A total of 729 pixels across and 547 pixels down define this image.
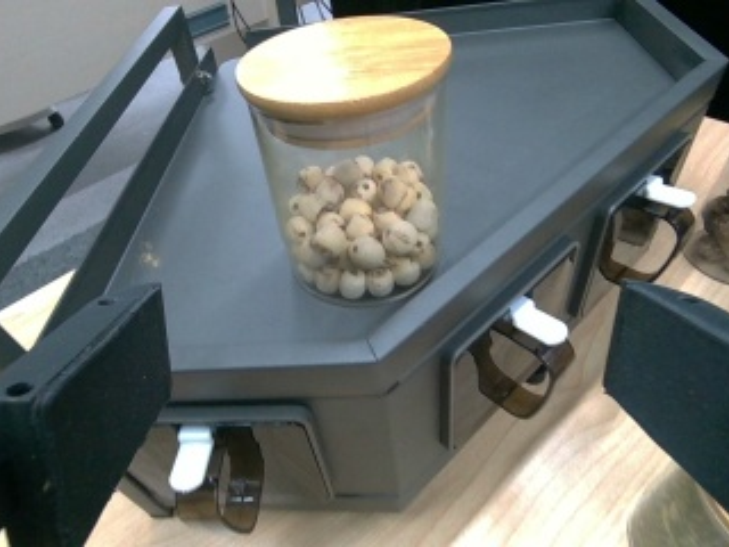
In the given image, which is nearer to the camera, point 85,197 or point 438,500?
point 438,500

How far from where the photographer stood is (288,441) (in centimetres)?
16.6

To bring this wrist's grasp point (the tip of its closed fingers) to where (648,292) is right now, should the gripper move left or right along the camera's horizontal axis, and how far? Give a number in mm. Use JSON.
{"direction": "right", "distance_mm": 47}

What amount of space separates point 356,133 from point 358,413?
89 millimetres

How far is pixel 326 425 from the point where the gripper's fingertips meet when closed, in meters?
0.07

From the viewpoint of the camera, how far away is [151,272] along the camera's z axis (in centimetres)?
21.8

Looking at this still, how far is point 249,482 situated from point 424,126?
130 millimetres

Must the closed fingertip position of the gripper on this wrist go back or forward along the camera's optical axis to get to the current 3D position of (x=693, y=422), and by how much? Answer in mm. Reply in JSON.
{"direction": "back", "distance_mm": 32}

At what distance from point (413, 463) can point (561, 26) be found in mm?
322

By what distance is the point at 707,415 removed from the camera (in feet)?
0.26

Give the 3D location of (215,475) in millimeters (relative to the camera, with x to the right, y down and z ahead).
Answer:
(-47, 63, 152)

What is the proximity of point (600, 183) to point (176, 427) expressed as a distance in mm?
181

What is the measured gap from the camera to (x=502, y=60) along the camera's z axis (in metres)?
0.33

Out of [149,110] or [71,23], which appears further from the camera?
[149,110]

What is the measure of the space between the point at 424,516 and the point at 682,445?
18.9 cm

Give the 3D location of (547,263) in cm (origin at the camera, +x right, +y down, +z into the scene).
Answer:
(6.8, -0.4, 19.0)

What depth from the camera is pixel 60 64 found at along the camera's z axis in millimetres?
1306

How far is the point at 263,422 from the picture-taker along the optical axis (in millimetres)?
155

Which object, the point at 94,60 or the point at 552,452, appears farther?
the point at 94,60

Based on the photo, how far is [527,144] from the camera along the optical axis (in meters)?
0.27

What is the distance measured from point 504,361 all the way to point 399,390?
53 millimetres

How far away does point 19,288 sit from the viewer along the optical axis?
1.29 meters

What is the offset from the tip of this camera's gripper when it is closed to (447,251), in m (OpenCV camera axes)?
(0.033, -0.017, 0.103)

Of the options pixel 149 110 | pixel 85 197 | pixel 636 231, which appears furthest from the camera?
pixel 149 110

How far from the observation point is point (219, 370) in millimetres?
138

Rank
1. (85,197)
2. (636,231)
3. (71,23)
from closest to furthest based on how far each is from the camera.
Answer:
1. (636,231)
2. (71,23)
3. (85,197)

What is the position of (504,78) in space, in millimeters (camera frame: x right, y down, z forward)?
(87, -122, 315)
